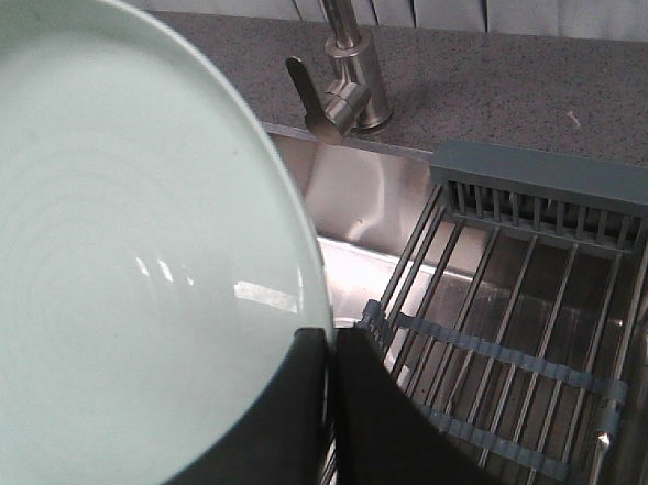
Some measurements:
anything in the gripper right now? yes, a pale round plate or dish
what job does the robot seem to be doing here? handling dishes at the sink
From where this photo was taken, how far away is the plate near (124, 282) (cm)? Roughly 18.5 cm
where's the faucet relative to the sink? The faucet is on the dark speckled counter, just behind the sink.
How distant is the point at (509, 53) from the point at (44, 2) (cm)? Roughly 48.9 cm
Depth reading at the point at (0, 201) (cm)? Roughly 19.2 cm
